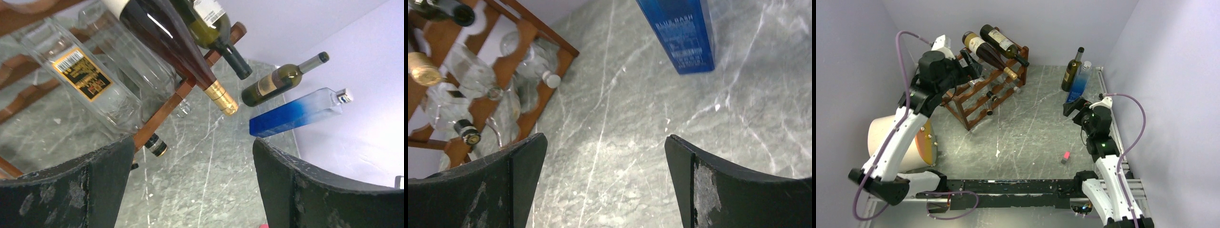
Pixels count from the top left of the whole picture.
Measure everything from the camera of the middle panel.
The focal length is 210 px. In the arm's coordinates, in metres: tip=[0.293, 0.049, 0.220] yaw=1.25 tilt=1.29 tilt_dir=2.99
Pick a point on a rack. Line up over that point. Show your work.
Rack: at (508, 71)
Spot straight below the gripper: (678, 168)
Gap right in the picture ≈ -0.283 m
Gap up in the picture ≈ 0.193 m
Picture right, in the arm's axes = (cos(yaw), sin(yaw)) = (cos(1.25), sin(1.25)) = (0.315, 0.949)
Picture up, in the arm's axes = (-sin(yaw), cos(yaw)) = (-0.949, 0.315)
Move = gap right × picture right + gap up × picture up = -0.283 × (0.315, 0.949) + 0.193 × (-0.949, 0.315) = (-0.272, -0.208) m
New position = tip + move = (0.293, 0.049) + (-0.272, -0.208) = (0.021, -0.159) m
Length of the move = √((-0.272)² + (-0.208)²) = 0.342 m
Already lined up (within 0.02 m)? 0.342 ≥ 0.02, so no
